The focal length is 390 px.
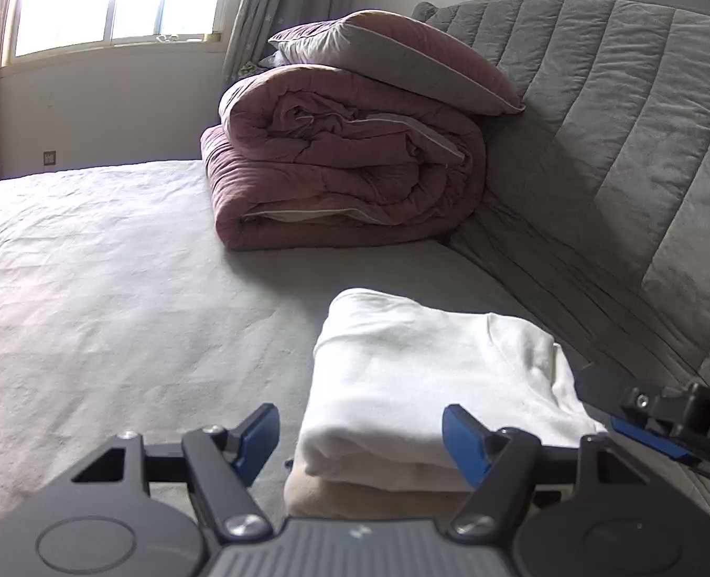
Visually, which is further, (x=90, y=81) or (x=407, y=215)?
(x=90, y=81)

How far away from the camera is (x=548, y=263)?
1.938 ft

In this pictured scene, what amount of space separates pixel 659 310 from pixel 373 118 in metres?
0.535

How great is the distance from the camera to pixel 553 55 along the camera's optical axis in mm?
626

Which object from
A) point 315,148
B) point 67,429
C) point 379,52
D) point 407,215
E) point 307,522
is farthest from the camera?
point 407,215

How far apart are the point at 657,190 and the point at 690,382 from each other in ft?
0.889

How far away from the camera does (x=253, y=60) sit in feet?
5.640

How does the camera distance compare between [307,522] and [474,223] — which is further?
[474,223]

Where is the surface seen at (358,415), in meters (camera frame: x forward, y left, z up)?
(0.193, -0.002, -0.065)

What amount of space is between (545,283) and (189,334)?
520mm

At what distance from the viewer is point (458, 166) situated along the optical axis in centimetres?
71.0

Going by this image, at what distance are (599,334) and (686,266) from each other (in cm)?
16.3

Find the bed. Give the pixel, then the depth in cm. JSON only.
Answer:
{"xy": [93, 285], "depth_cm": 46.7}

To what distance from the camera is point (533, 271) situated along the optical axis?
1.977ft

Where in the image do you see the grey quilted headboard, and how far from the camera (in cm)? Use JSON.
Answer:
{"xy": [654, 147], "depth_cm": 43.3}

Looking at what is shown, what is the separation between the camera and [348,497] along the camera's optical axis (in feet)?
0.674

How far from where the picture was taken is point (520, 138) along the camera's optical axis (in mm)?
666

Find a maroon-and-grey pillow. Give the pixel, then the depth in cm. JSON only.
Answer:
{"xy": [391, 59], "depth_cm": 55.3}

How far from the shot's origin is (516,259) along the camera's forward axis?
2.104ft

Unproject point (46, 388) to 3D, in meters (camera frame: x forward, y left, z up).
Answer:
(0.298, 0.316, -0.094)
